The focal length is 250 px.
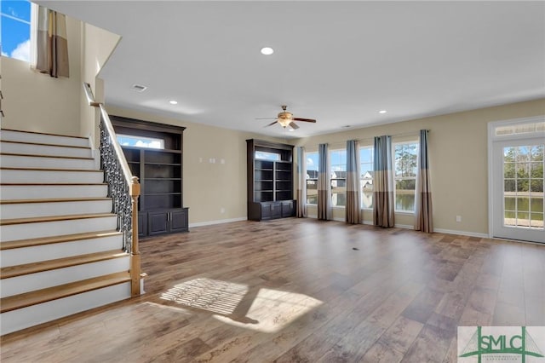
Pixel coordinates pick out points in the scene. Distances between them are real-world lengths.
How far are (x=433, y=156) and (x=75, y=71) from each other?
323 inches

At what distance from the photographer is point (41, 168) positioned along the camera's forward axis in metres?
3.39

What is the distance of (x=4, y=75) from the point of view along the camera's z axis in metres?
4.48

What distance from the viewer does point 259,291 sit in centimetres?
271

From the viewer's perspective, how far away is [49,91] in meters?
4.89

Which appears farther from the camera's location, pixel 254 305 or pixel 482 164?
pixel 482 164

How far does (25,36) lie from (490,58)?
784 centimetres

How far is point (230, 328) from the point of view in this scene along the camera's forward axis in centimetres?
203

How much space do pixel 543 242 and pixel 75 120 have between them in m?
9.57

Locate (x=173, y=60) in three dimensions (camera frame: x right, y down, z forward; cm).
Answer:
(-132, -162, 334)

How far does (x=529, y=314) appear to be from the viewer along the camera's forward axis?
224 centimetres

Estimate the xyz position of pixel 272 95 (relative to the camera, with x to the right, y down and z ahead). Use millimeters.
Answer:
(-8, -1581, 4586)

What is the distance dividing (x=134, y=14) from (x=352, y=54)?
246 centimetres

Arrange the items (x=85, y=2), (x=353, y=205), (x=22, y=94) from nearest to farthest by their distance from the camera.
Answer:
(x=85, y=2) → (x=22, y=94) → (x=353, y=205)

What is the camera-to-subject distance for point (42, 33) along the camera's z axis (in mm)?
4805

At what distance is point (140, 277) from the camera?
2588 mm

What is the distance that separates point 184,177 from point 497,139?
7.08 m

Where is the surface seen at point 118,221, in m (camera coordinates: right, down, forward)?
(-1.86, 0.49, 3.03)

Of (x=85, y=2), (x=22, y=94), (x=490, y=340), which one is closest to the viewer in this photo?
(x=490, y=340)

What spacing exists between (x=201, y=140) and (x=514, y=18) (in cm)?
619

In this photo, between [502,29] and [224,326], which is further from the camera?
[502,29]

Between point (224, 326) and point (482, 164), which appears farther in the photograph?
point (482, 164)

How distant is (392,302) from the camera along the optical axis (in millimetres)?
2451
